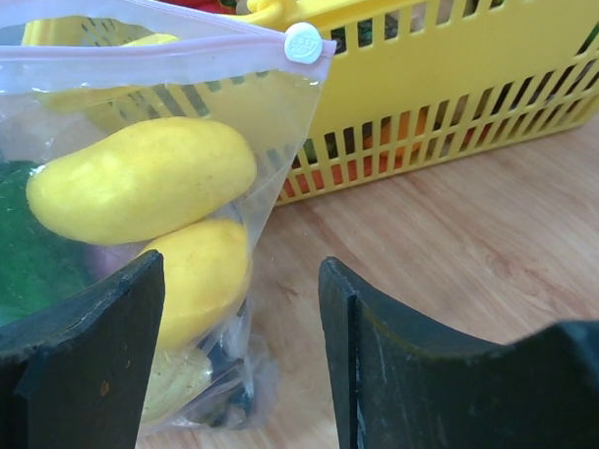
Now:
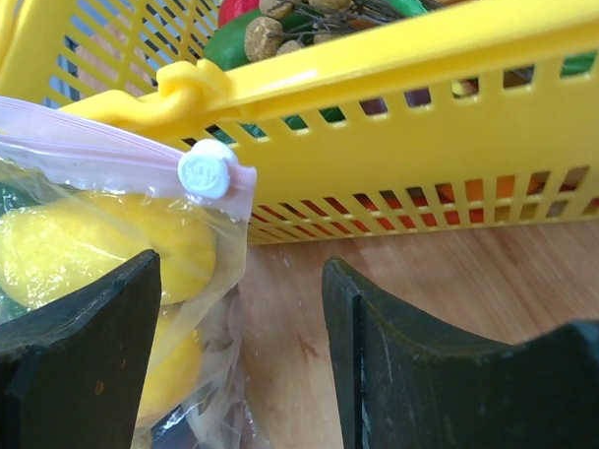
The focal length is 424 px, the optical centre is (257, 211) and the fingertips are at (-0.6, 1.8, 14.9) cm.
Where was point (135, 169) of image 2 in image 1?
[251, 51]
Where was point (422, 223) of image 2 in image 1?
[362, 172]
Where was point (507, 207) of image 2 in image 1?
[419, 145]
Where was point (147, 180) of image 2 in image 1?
[254, 62]
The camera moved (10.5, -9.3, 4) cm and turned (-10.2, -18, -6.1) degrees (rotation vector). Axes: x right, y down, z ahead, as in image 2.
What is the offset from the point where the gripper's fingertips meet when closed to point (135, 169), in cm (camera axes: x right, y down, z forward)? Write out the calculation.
Match in image 1: (251, 51)
Lens distortion: small
With the camera's turn undone = (251, 51) rotated by (10.2, 18, 6.1) degrees = (419, -47)
Shift in x = 419 - 135 = 284 px
Pixels from centre = 419 - 257 = 162 px
Depth = (focal length * move right - pixels from centre * move ahead) / shift = (424 * 10.5 - 162 * 4) / 284 = (4452 - 648) / 284 = 3804 / 284 = 13.4 cm
Right of the camera = (x - centre x) * depth / focal length = (135 - 257) * 13.4 / 424 = -3.9 cm
Down from the camera = (y - centre y) * depth / focal length = (169 - 211) * 13.4 / 424 = -1.3 cm
From the fingertips = (right, down, depth) - fingertips = (-3.9, -1.3, 13.4) - (-0.6, 1.8, 14.9) = (-3.3, -3.1, -1.5) cm
Between the fingers? no
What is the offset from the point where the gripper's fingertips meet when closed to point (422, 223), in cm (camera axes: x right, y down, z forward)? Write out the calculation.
Match in image 1: (362, 172)
Lens distortion: small
With the camera's turn undone = (362, 172) rotated by (10.2, 18, 6.1) degrees = (537, 103)
Shift in y = 103 - 223 = -120 px
Pixels from centre = 103 - 211 = -108 px
Depth = (focal length * move down - pixels from centre * move ahead) / shift = (424 * (-9.3) - (-108) * 4) / (-120) = (-3943.2 - (-432)) / (-120) = -3511.2 / (-120) = 29.3 cm
Right of the camera = (x - centre x) * depth / focal length = (422 - 257) * 29.3 / 424 = 11.4 cm
Down from the camera = (y - centre y) * depth / focal length = (223 - 211) * 29.3 / 424 = 0.8 cm
From the fingertips = (right, down, depth) - fingertips = (11.4, 0.8, 29.3) - (-0.6, 1.8, 14.9) = (12.0, -1.0, 14.4) cm
Between the fingers? no
